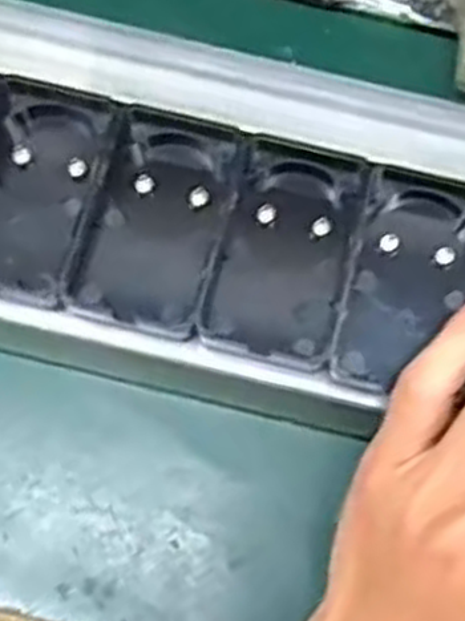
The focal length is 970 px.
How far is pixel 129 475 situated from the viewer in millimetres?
364

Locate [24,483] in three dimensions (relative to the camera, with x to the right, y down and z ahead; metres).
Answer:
(-0.074, 0.061, 0.365)

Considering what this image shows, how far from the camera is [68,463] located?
14.42 inches

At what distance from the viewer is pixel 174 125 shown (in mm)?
327

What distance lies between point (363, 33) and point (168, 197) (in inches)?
5.58

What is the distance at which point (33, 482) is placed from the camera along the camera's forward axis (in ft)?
1.20

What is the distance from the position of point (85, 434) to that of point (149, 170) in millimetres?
104

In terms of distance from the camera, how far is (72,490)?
0.36m

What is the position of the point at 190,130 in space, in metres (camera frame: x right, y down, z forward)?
(-0.014, -0.061, 0.325)

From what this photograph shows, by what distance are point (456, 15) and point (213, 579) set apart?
246 millimetres

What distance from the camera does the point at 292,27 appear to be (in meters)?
0.42

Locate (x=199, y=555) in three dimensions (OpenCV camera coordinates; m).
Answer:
(-0.011, 0.086, 0.359)

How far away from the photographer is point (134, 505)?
14.25 inches

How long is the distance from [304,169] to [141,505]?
135 millimetres

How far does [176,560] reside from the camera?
1.175ft

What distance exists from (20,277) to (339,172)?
10.9cm

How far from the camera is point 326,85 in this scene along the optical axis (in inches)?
13.14
